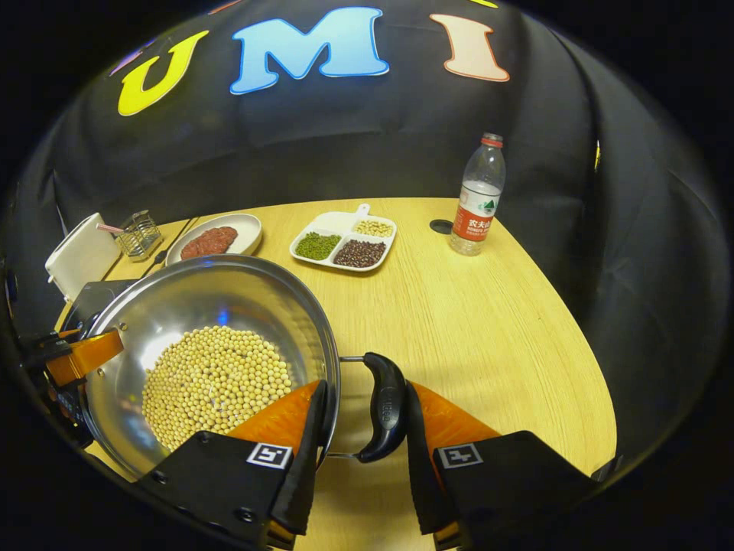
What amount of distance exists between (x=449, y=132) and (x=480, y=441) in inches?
24.67

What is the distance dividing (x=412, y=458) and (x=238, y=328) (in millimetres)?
217

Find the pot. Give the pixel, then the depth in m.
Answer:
(209, 306), 0.225 m

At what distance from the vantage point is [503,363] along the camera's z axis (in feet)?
0.79

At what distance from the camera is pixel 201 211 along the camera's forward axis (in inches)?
22.19

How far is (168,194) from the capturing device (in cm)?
50.8

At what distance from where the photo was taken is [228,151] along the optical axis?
461mm

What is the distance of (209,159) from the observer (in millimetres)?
463

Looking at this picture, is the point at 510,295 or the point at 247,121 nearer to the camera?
the point at 510,295

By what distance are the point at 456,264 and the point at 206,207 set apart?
64.9 centimetres

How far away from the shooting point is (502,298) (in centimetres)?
32.0

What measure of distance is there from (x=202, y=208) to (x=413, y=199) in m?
0.58

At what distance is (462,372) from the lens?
23.7 centimetres

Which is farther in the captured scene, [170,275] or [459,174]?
[459,174]

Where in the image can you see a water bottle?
(476, 195)

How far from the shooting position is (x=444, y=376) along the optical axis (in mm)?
235

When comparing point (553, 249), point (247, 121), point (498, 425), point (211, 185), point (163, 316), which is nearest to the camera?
point (498, 425)

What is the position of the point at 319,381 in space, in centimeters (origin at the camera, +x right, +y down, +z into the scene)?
(-2.9, 7.3, 13.6)

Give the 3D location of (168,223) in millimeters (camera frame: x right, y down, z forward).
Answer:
(-620, -192, 569)
